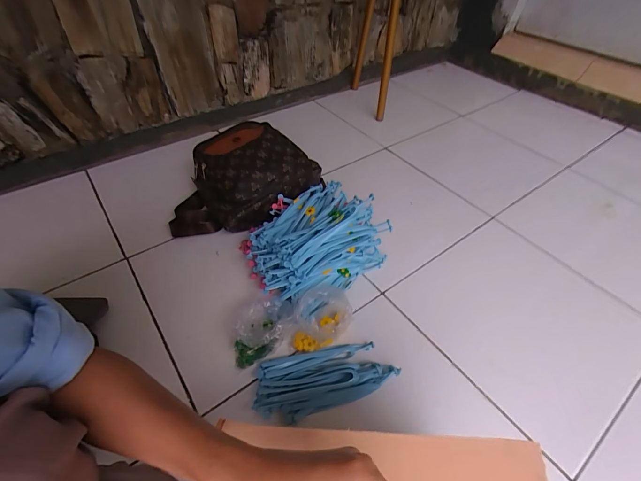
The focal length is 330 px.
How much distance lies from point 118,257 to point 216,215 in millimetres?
226

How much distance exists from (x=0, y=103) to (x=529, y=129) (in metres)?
1.564

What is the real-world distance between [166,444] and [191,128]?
950 mm

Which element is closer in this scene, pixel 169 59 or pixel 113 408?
pixel 113 408

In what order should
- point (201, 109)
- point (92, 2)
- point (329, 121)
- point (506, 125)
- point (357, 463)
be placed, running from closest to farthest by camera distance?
point (357, 463) < point (92, 2) < point (201, 109) < point (329, 121) < point (506, 125)

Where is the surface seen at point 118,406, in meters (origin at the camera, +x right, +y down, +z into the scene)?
(-0.150, 0.123, 0.246)

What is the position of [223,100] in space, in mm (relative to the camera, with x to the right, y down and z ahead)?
(-301, -431, 1017)

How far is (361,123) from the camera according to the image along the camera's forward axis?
43.10 inches

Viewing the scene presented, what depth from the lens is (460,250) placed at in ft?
2.476

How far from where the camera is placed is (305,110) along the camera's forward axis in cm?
115.8

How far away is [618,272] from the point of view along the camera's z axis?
48.85 inches

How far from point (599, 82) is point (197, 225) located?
1403 millimetres

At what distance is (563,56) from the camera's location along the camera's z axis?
121.1 cm

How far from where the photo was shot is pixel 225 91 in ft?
3.297

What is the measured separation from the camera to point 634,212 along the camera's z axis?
3.878ft

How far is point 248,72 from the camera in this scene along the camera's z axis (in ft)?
3.383

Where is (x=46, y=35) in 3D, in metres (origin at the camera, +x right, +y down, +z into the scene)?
(-0.591, -0.440, 0.710)

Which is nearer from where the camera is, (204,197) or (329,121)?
(204,197)

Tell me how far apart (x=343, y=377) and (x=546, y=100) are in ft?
4.129

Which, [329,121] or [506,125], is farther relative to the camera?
[506,125]

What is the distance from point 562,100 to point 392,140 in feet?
2.300

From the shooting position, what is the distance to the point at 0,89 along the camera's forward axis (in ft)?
2.340

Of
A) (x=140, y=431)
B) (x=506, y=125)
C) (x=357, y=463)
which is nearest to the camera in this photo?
(x=357, y=463)
